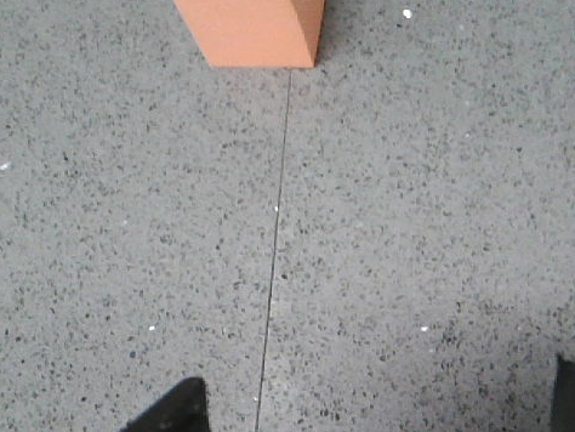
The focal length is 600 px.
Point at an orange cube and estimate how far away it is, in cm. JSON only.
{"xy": [243, 15], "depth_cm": 30.2}
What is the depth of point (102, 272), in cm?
29.7
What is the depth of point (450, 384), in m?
0.259
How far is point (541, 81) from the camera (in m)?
0.313
